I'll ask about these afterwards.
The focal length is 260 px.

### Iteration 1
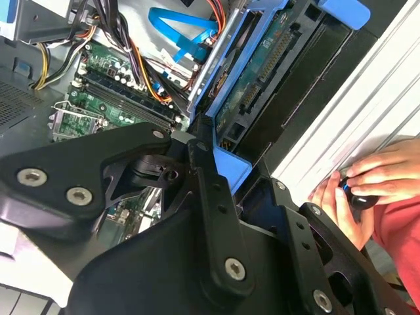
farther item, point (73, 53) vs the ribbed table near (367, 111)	ribbed table near (367, 111)
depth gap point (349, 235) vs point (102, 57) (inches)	3.8
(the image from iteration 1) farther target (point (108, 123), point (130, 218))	point (130, 218)
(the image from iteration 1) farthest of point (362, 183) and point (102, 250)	point (362, 183)

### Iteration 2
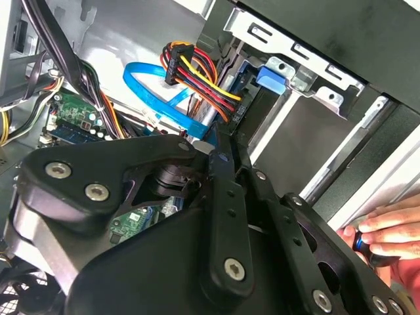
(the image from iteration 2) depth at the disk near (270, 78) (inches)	5.7
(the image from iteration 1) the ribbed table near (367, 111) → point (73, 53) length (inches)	17.5
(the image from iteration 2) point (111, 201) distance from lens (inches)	2.8
